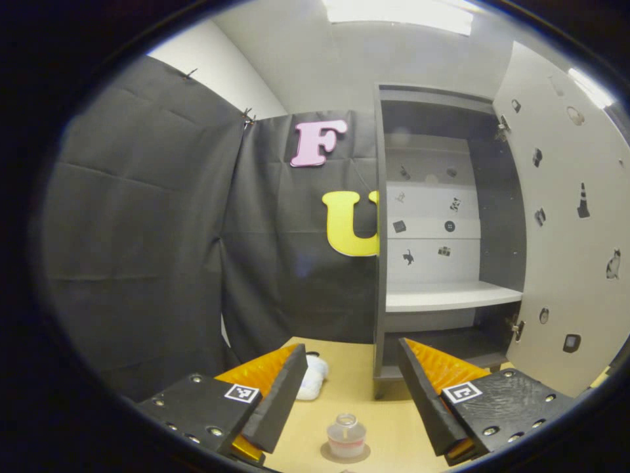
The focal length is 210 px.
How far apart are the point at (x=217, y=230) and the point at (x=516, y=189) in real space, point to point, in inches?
approximately 50 in

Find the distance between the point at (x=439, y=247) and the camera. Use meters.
approximately 0.64 m

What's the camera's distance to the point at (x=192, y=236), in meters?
approximately 0.89 m

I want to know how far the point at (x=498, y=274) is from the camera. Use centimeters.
approximately 45 cm

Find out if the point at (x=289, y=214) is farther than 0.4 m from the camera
yes

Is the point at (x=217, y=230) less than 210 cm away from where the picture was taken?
yes

